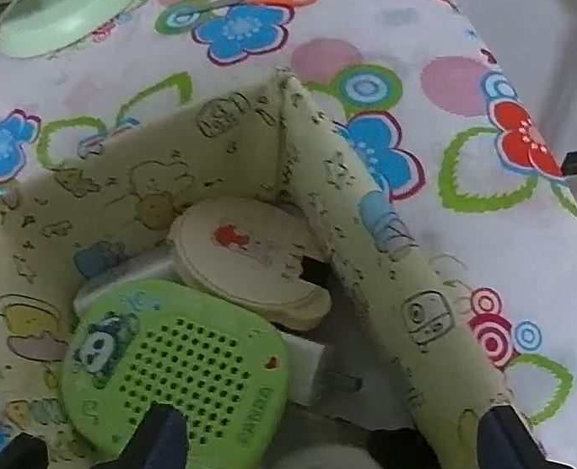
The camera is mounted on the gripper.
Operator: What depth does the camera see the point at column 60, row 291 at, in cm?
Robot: Approx. 23.8 centimetres
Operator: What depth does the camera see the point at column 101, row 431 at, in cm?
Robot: Approx. 18.1 centimetres
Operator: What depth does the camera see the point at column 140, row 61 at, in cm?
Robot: Approx. 41.3 centimetres
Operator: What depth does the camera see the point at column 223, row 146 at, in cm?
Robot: Approx. 24.2 centimetres
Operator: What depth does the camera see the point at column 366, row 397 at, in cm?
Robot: Approx. 22.6 centimetres
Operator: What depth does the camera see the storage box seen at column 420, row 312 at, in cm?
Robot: Approx. 16.1 centimetres
